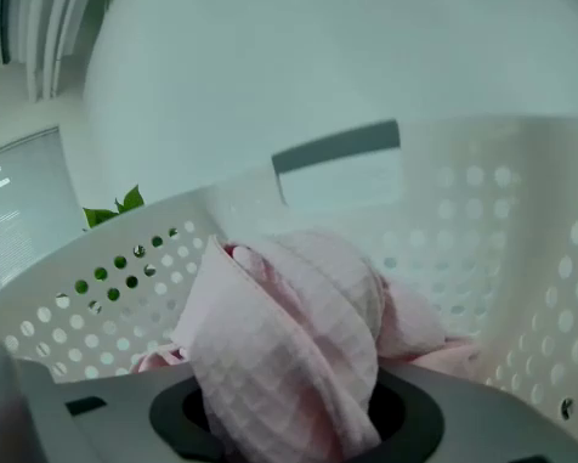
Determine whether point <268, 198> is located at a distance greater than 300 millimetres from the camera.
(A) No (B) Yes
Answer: A
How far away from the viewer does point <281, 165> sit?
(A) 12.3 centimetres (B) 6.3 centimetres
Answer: A
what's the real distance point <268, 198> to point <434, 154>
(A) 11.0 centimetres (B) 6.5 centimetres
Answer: A
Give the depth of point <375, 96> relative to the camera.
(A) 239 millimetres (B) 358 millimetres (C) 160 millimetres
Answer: A
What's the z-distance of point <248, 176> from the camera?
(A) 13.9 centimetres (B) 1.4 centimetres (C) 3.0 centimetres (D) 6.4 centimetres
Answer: A
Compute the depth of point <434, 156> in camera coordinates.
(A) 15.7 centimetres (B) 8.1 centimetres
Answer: B
